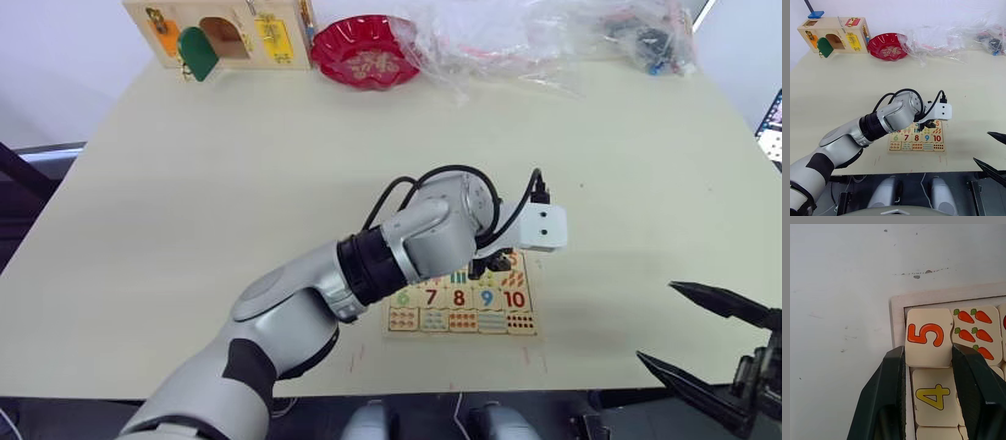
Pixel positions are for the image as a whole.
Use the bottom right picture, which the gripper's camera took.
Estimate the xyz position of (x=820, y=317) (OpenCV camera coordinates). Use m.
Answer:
(-0.055, -0.010, 0.131)

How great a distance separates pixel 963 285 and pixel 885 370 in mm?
72

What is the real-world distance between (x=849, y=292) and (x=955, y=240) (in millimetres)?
78

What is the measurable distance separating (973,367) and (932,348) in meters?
0.038

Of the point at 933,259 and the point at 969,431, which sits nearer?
the point at 969,431

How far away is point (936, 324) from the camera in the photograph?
0.350ft

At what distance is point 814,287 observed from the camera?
13.2 cm

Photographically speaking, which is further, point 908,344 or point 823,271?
point 823,271

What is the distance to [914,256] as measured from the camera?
0.378 feet

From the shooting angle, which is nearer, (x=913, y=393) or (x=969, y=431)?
(x=969, y=431)

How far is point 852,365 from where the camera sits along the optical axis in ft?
0.413

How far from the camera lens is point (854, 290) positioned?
125 millimetres

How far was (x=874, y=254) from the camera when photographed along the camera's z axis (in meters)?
0.122

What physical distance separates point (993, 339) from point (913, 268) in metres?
0.067

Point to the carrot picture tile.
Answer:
(976, 332)

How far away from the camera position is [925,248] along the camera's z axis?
114mm

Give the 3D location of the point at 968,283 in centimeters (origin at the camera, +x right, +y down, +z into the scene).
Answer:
(4.4, -3.0, 10.7)

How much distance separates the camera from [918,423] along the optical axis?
112mm
